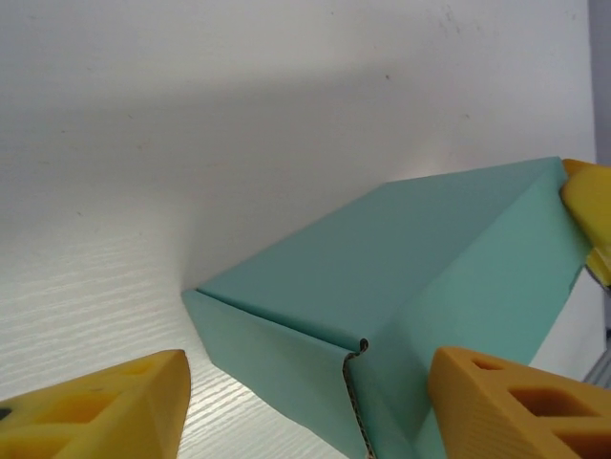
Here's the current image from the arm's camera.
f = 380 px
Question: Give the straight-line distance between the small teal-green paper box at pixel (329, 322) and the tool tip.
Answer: approximately 1.3 cm

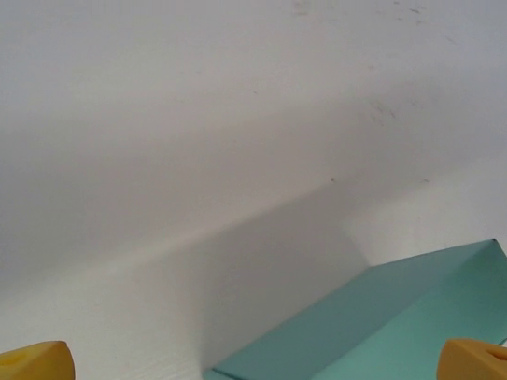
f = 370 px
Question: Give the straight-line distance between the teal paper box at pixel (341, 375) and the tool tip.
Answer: approximately 5.6 cm

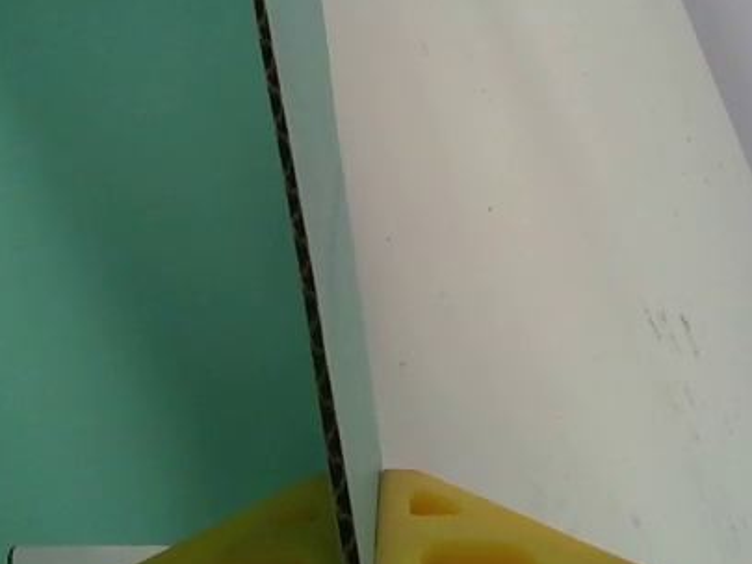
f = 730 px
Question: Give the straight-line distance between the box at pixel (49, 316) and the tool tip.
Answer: approximately 8.9 cm

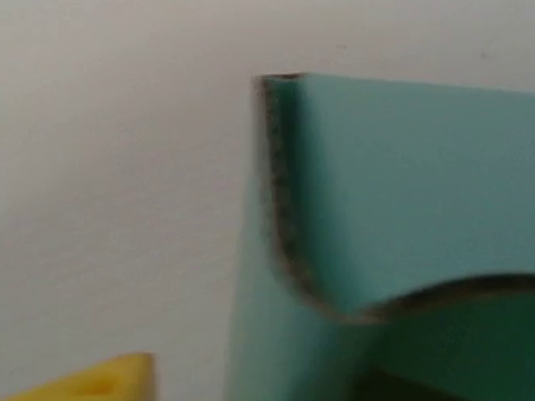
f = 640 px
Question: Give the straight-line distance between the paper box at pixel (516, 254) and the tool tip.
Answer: approximately 6.8 cm

